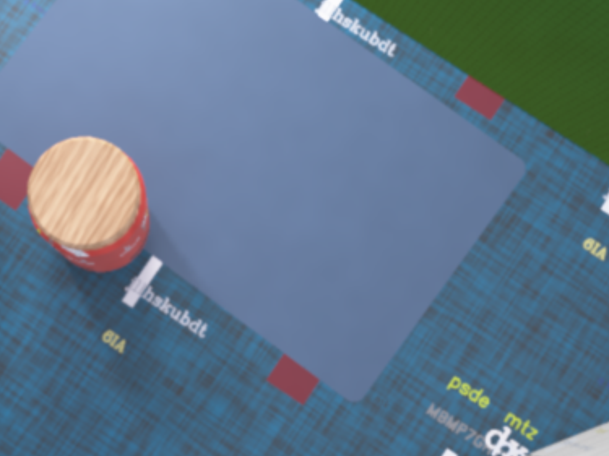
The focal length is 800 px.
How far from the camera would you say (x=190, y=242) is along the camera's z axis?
1.906 ft

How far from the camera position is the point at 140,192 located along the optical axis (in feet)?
1.51

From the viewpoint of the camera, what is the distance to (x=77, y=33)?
58.9cm

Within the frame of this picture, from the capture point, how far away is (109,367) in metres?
0.56
